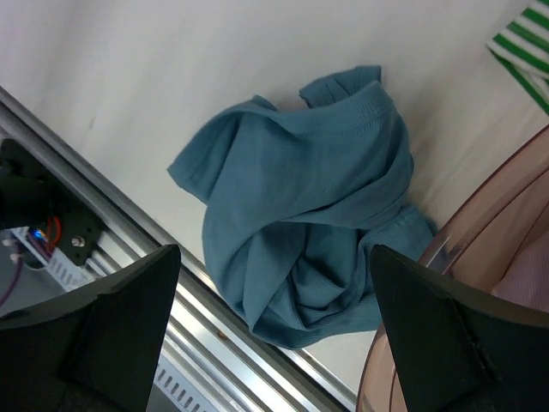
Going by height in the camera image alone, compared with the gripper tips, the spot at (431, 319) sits lower.
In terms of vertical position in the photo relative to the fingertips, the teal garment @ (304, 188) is further up.
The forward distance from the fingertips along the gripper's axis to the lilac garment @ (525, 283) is 1.5 centimeters.
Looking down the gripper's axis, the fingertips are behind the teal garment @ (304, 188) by 7.7 centimeters.
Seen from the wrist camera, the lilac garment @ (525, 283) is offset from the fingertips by 15.4 centimeters to the right.
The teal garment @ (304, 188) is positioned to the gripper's right.
